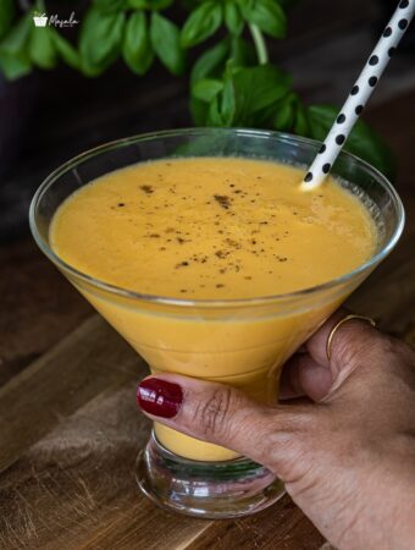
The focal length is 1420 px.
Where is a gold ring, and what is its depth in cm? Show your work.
Location: (338, 325)
Endpoints: (326, 345), (363, 315)
Size in pixels = √((363 - 326)² + (345 - 315)²) = 48 px
True size ≈ 1.5 cm
Depth = focal length · true size / size in pixels = 1420 · 1.5 / 48 = 44.4 cm
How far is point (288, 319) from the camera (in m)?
0.400
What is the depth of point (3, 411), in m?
0.474
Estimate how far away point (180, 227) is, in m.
0.431
